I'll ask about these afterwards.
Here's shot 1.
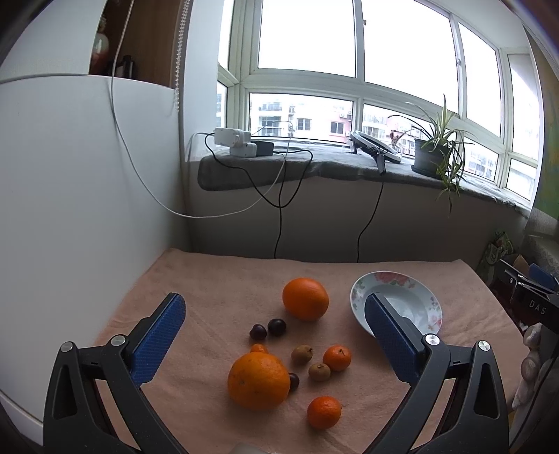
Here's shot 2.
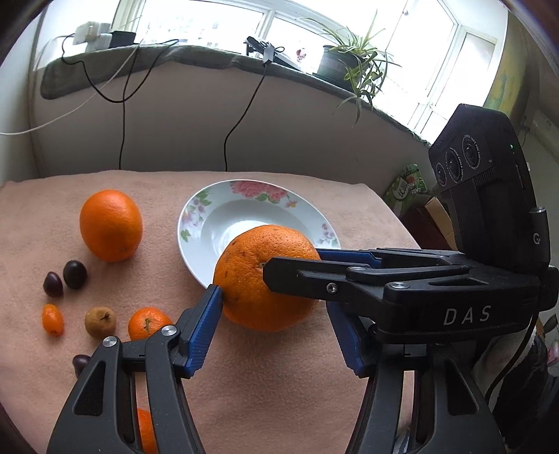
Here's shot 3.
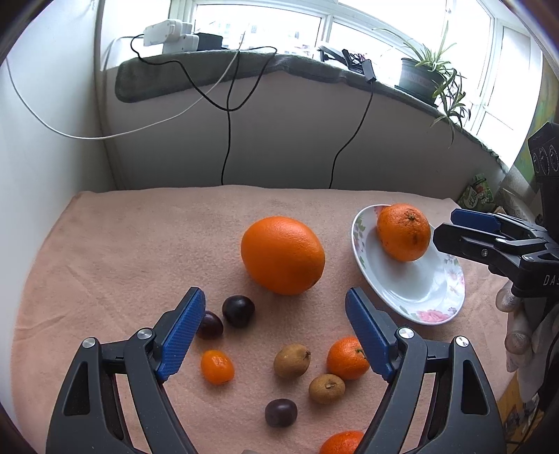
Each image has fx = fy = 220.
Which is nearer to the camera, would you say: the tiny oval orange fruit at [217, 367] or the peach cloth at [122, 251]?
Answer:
tiny oval orange fruit
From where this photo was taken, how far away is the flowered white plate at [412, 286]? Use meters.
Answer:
0.21
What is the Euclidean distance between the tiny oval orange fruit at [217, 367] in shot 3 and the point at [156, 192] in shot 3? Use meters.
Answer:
0.24
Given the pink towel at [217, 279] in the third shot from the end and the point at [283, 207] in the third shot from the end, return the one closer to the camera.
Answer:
pink towel at [217, 279] in the third shot from the end
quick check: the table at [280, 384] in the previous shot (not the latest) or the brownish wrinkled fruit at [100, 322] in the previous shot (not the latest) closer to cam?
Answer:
brownish wrinkled fruit
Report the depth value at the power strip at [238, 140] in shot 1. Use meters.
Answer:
0.51
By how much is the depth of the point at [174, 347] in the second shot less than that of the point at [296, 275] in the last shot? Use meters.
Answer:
0.10
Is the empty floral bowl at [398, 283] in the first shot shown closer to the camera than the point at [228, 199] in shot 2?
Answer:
no
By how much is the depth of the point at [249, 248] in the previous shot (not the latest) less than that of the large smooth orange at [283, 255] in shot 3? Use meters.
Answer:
0.04
